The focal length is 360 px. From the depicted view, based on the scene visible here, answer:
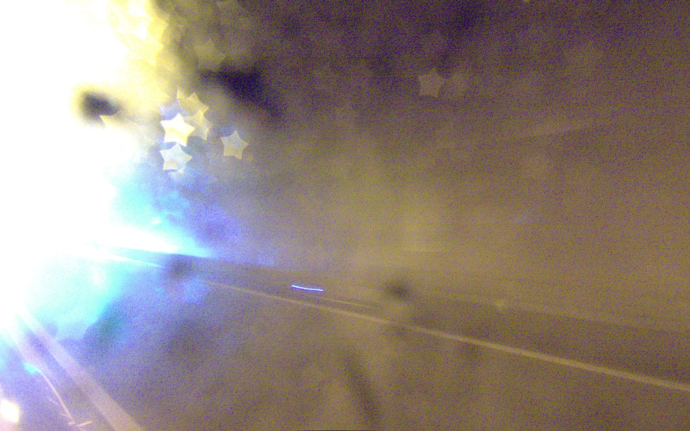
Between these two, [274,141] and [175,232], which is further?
[175,232]

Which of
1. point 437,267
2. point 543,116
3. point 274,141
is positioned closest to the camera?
point 543,116

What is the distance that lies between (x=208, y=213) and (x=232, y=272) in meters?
2.34

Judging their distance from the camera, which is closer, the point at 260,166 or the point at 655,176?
the point at 655,176

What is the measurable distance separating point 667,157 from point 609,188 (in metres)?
0.67

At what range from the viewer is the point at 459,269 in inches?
241

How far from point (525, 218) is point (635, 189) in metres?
1.36

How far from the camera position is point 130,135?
48.2 feet

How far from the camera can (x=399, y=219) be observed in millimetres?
7034

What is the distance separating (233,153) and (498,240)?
790 centimetres

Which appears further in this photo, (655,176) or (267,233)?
(267,233)

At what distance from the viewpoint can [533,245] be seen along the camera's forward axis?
5.41 metres

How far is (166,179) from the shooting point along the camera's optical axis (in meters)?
14.5

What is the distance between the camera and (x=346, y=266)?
778cm

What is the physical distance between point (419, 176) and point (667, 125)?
3.46m

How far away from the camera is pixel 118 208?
1917 centimetres

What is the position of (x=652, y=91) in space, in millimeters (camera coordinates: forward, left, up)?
(4472, -3903, 1488)

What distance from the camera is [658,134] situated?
450 cm

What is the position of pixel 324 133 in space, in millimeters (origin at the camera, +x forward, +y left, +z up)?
(8257, 346, 1802)

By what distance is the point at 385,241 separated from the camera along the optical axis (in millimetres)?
7237

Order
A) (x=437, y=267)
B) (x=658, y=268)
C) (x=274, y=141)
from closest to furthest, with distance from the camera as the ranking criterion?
(x=658, y=268)
(x=437, y=267)
(x=274, y=141)

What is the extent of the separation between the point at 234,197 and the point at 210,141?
198 centimetres

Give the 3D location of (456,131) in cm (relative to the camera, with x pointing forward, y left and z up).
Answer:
(616, -201, 139)
